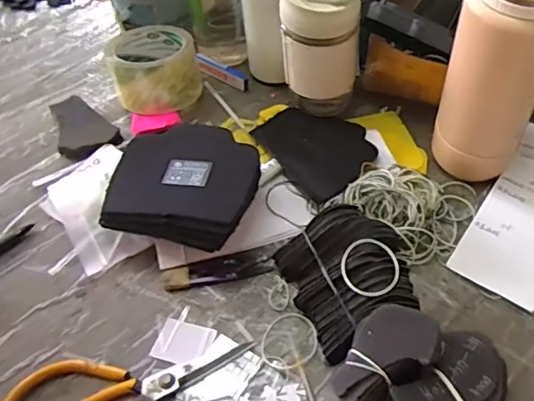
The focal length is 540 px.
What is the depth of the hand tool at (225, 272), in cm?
50.5
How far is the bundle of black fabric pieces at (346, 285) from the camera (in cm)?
47.8
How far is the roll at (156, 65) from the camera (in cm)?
61.9
